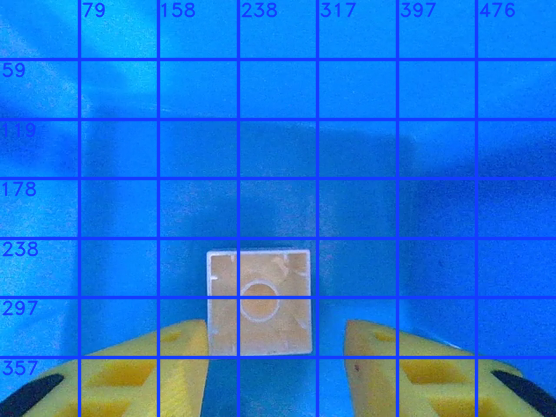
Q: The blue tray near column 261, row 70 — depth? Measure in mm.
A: around 99 millimeters
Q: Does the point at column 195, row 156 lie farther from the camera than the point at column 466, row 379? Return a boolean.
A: true
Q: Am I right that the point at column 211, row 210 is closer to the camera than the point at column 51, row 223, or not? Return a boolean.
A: false
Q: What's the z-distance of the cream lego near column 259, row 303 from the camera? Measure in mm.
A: around 106 millimeters
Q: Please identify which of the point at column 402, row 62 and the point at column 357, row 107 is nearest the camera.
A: the point at column 402, row 62
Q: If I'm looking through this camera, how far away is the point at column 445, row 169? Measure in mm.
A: around 118 millimeters
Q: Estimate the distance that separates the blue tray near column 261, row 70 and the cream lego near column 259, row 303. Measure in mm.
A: around 70 millimeters
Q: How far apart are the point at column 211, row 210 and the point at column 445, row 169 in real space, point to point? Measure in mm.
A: around 84 millimeters
